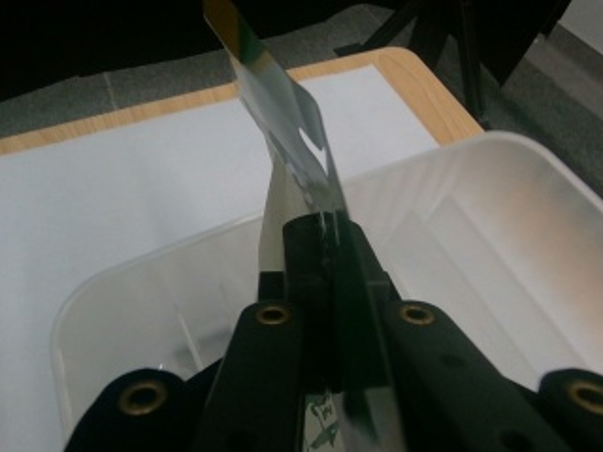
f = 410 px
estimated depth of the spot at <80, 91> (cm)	117.3
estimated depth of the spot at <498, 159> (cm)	21.2
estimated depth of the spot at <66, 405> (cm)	13.3
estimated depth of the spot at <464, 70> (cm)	113.9
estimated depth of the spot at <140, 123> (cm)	32.0
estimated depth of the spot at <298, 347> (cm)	6.6
